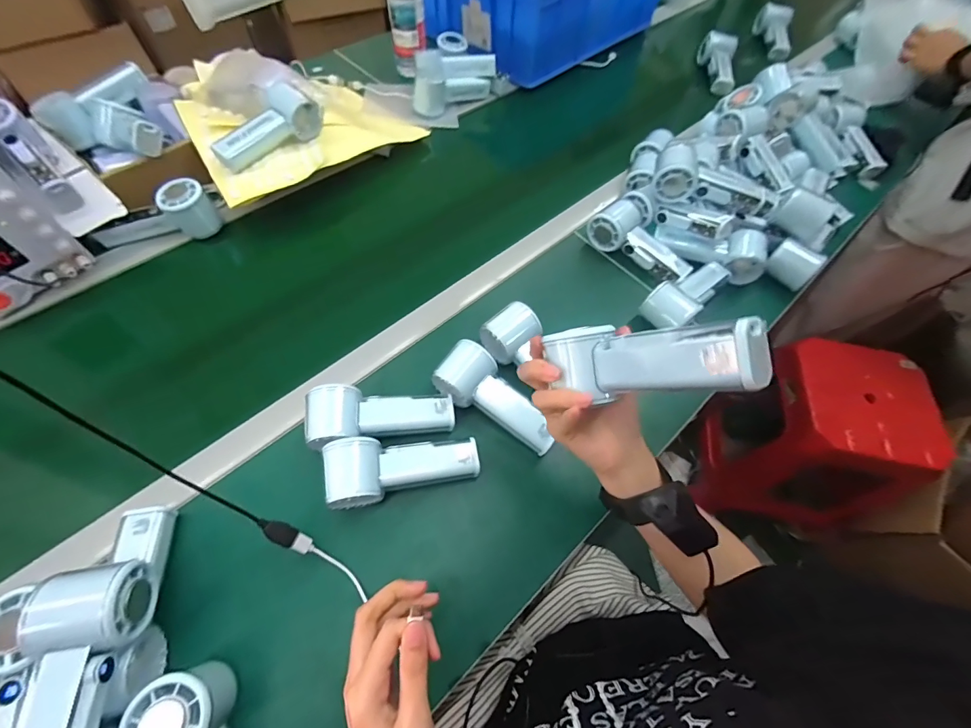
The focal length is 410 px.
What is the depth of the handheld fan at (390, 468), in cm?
41.7
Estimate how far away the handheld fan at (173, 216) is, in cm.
56.4
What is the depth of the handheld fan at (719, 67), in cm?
87.0
